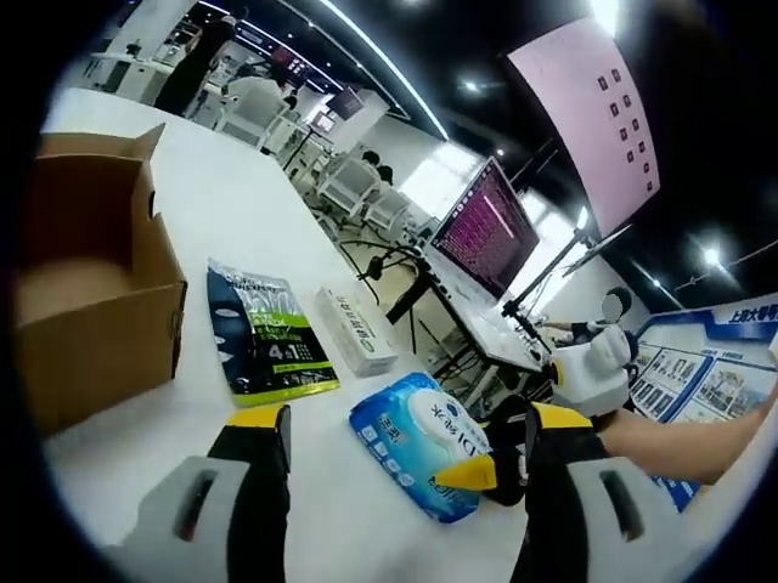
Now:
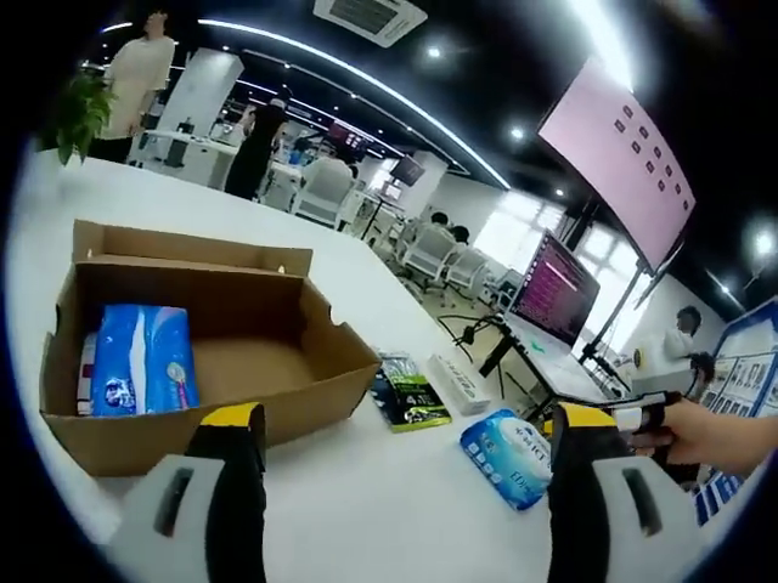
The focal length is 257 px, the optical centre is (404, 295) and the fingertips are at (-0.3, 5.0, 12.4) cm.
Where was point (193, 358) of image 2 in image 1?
out of view
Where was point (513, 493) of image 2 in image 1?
[433, 502]
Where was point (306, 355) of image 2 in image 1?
[132, 277]
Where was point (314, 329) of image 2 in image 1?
[134, 233]
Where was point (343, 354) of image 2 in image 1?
[149, 265]
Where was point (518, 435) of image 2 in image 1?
[437, 418]
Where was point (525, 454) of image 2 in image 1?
[449, 449]
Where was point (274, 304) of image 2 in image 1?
[103, 203]
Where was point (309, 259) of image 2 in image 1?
[157, 138]
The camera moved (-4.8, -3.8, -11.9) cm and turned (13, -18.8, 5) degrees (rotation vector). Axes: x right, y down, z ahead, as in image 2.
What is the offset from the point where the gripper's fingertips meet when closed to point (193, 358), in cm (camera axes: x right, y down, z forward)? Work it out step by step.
Match in image 1: out of view, so can't triangulate
Depth by eye ~ 19.3 cm
Right of the camera ~ -21.9 cm
Down from the camera ~ 6.6 cm
From the fingertips = (right, down, depth) - fingertips = (-21.9, 6.6, 19.3) - (-0.3, 5.0, 12.4) = (-21.6, 1.6, 6.9) cm
Would the fingertips close on that exact spot? no
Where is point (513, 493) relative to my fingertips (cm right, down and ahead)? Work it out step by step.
Match in image 1: (433, 502)
Lens distortion: too large to triangulate
Depth by eye ~ 22.4 cm
Right of the camera ~ 13.5 cm
Down from the camera ~ 24.5 cm
From the fingertips = (right, down, depth) - fingertips = (13.5, 24.5, 22.4) - (-0.3, 5.0, 12.4) = (13.8, 19.5, 10.0) cm
Would the fingertips close on that exact spot? no
